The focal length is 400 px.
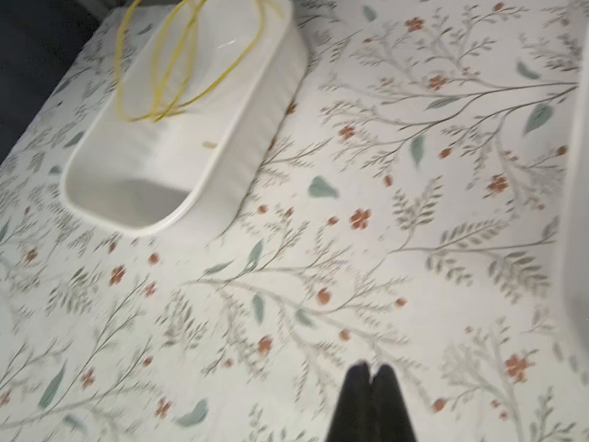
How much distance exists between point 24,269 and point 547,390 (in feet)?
1.601

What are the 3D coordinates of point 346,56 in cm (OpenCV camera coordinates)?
(5.3, -15.6, 38.7)

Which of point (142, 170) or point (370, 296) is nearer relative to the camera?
point (370, 296)

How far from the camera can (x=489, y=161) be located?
28.0cm

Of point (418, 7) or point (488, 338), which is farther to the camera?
point (418, 7)

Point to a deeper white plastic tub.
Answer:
(583, 181)

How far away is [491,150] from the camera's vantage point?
28.2 centimetres

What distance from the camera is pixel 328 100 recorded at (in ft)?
1.235

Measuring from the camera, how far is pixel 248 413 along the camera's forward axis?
0.307 metres

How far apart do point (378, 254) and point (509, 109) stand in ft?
0.489

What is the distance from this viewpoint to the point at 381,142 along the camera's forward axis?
33.2cm

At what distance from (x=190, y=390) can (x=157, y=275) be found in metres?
0.101

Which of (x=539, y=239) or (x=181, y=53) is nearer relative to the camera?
(x=539, y=239)

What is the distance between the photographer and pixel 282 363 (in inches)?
12.12

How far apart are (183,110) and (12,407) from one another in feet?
0.922

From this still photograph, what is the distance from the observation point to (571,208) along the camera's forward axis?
18.6cm

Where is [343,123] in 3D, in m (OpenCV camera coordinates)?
(0.046, -0.084, 0.359)

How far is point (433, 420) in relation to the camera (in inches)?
9.75
